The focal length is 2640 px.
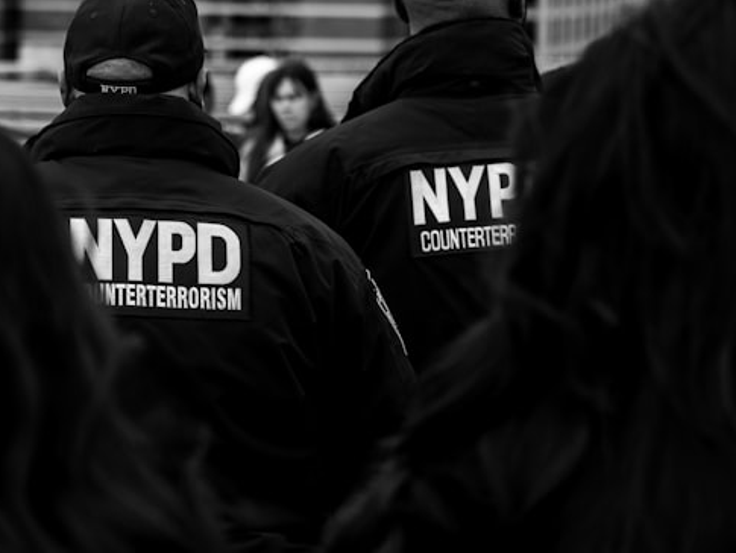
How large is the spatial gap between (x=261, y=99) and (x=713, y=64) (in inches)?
294

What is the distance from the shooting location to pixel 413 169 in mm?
4922

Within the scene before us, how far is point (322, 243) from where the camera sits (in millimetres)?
4281

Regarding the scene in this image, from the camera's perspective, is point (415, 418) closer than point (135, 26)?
Yes

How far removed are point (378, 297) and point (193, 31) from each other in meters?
0.56

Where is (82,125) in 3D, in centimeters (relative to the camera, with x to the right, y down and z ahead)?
(-47, -25, 434)

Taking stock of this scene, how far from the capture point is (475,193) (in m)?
4.94

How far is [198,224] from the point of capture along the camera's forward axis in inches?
167

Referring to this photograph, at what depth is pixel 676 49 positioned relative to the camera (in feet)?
7.00

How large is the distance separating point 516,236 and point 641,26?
200 millimetres

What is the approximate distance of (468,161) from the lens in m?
4.97

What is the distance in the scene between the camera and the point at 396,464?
7.28 ft

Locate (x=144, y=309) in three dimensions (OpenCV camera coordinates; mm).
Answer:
(-354, 52, 4191)

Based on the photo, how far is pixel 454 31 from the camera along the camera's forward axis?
5.11 m

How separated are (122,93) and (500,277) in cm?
226

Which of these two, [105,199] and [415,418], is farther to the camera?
[105,199]

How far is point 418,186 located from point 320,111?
468 cm

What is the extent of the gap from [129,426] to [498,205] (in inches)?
117

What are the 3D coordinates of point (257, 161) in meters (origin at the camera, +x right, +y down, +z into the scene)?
(-0.40, -0.42, 9.63)

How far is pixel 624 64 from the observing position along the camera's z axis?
2.15 m

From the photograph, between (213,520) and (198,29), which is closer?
(213,520)
